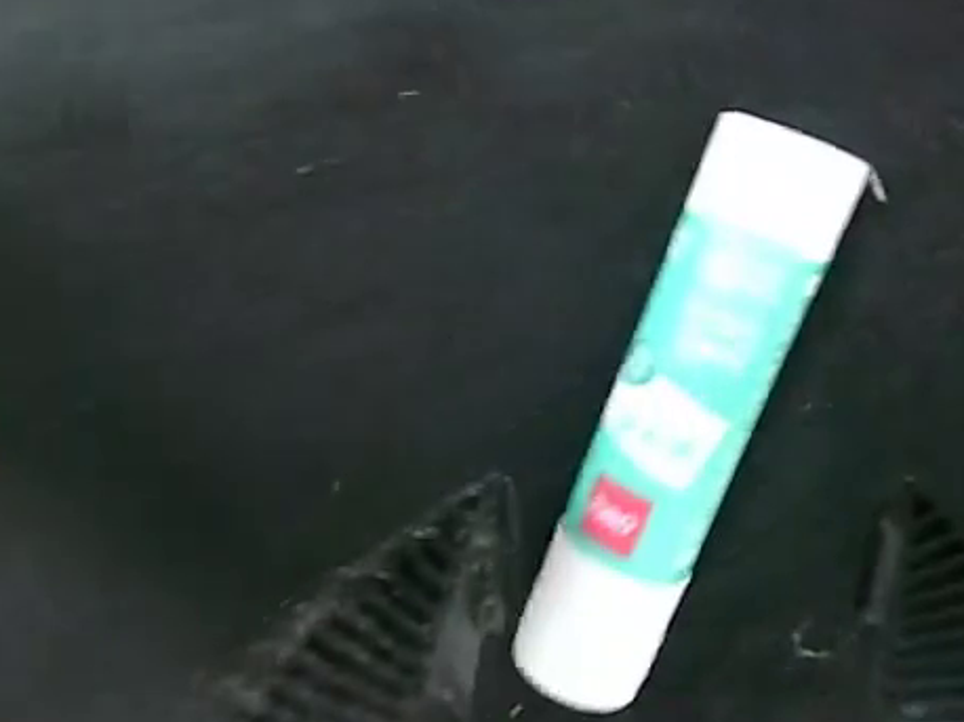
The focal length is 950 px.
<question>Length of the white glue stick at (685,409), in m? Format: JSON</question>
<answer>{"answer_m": 0.087}</answer>
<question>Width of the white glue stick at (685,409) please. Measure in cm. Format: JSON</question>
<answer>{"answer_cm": 2.0}</answer>
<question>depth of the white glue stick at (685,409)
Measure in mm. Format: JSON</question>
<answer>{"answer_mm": 128}</answer>
